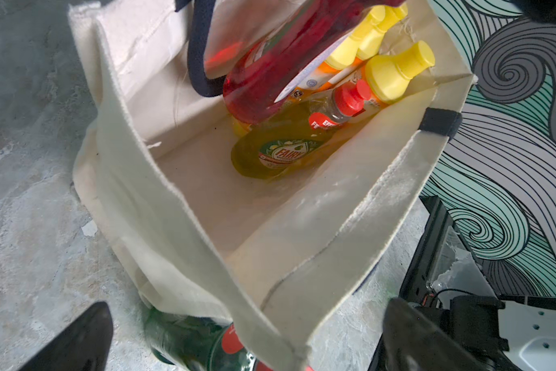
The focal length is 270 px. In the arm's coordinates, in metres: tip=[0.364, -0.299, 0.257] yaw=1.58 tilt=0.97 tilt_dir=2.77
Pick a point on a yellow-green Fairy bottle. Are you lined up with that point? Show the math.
Yellow-green Fairy bottle: at (278, 154)
Where the gripper would land if it went straight down: (142, 289)
Gap right in the picture ~ 0.133 m
Gap up in the picture ~ 0.142 m
Picture right, in the arm's axes = (cos(yaw), sin(yaw)) = (cos(1.58), sin(1.58)) = (-0.009, 1.000)
Picture up, in the arm's axes = (-sin(yaw), cos(yaw)) = (-1.000, -0.009)
Move = gap right * picture right + gap up * picture up = 0.133 * (-0.009, 1.000) + 0.142 * (-1.000, -0.009) = (-0.143, 0.132) m
New position = tip + move = (0.364, -0.299) + (-0.143, 0.132) = (0.221, -0.167) m
Length of the move = sqrt((-0.143)**2 + 0.132**2) = 0.195 m
Lined up (within 0.02 m)? 0.195 >= 0.02, so no
